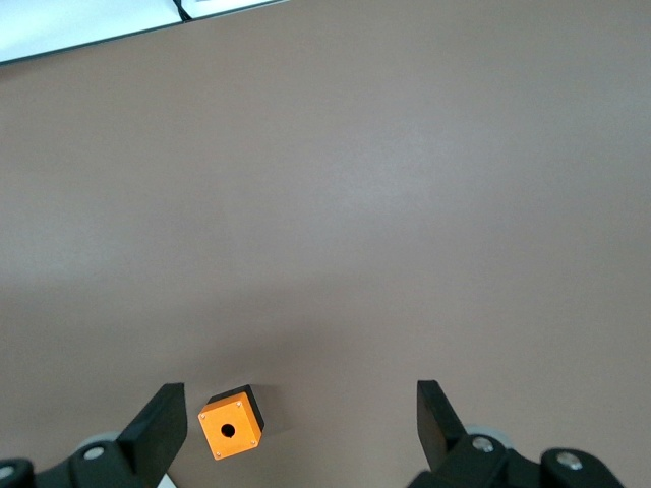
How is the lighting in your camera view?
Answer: The lighting is soft and rather dim, with a much brighter area in the top left corner.
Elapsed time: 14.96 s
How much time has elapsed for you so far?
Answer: 14.96 seconds have elapsed.
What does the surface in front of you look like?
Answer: It is a plain, smooth, greyish-beige surface that is mostly empty.
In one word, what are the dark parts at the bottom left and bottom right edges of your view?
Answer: Gripper
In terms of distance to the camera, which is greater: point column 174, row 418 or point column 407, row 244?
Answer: point column 407, row 244
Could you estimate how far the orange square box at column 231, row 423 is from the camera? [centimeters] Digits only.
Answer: 59.7
